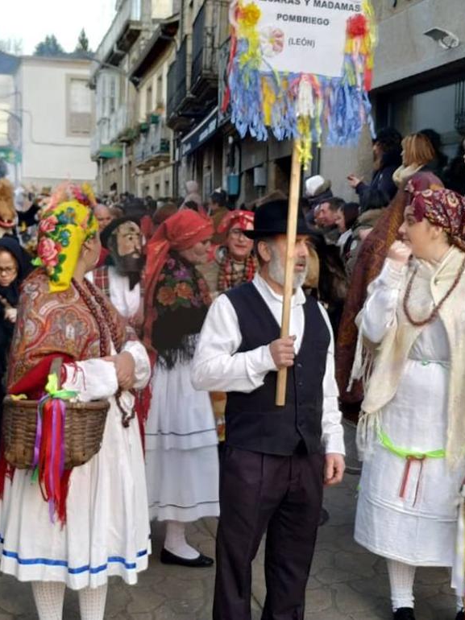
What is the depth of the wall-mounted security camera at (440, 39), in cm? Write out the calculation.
Edge pixels: (430, 28), (456, 47)
Real span ~ 29.9 cm
Span in the image = sqrt((456 - 430)**2 + (47 - 28)**2) = 32 px
Focal length ~ 840 px
Depth = focal length * real span / span in the image = 840 * 29.9 / 32 = 784.9 cm
